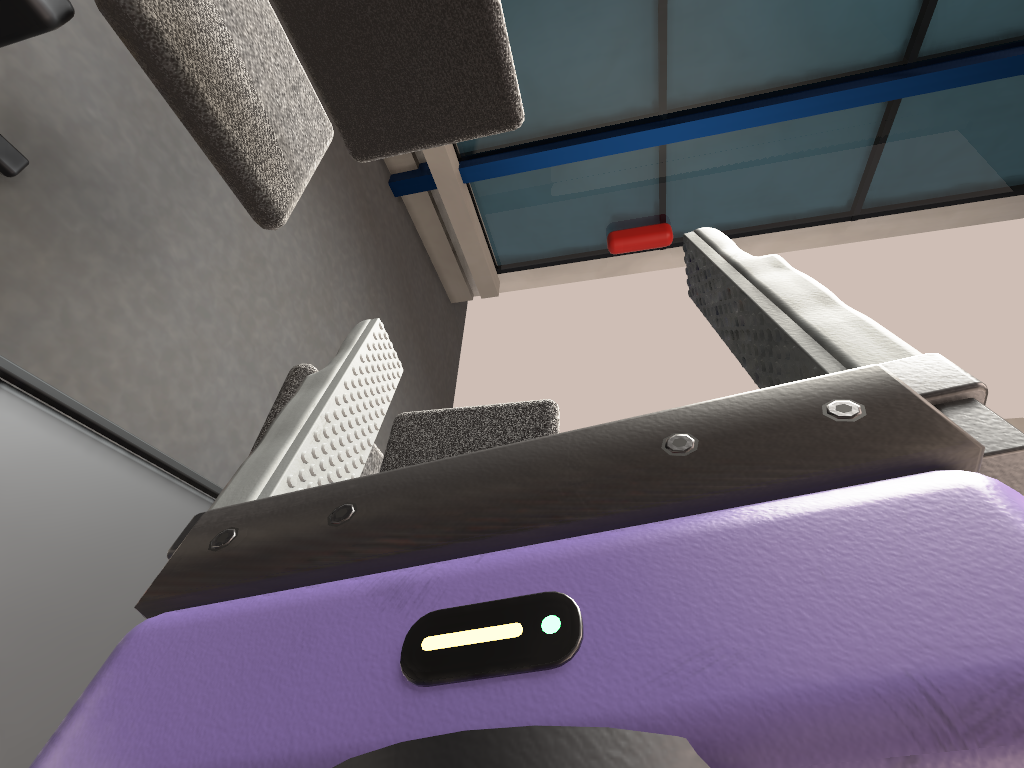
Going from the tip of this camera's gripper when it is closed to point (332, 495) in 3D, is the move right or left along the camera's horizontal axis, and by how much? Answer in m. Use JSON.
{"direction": "left", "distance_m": 0.036}

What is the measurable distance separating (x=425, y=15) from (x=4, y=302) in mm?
1076

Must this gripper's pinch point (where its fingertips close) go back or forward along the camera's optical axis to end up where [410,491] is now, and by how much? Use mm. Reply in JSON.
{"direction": "back", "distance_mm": 108}

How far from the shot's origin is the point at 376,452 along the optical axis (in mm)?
1484

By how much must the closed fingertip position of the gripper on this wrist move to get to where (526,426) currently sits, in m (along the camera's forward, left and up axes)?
(1.022, -0.028, -0.131)

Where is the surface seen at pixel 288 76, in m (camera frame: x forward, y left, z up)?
(1.240, 0.554, 0.762)

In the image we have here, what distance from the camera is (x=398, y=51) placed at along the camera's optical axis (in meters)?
1.048

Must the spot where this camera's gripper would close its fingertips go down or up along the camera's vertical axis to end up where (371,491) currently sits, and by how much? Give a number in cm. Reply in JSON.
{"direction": "down", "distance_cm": 4.5}

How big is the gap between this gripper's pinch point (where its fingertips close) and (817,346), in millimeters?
104

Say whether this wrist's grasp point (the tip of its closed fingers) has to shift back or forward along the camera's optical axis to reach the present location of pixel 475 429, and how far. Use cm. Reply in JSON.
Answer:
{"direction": "forward", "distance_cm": 105.3}

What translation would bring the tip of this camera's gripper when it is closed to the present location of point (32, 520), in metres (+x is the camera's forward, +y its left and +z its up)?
(0.263, 0.436, -0.150)

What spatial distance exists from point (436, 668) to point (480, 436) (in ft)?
3.857

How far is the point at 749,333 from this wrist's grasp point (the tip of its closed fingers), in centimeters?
8.0

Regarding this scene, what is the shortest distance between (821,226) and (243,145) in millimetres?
3479

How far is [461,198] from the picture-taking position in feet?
9.767

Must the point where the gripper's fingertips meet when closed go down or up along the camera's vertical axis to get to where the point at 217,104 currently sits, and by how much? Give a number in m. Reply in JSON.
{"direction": "up", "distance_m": 0.530}

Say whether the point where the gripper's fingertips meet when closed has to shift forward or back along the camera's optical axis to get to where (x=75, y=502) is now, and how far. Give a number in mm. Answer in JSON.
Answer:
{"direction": "forward", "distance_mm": 299}

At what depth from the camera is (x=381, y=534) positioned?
7.0cm

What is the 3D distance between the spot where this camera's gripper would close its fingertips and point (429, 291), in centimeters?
345.2

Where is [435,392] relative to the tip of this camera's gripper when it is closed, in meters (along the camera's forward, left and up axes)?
(3.267, 0.535, -0.087)
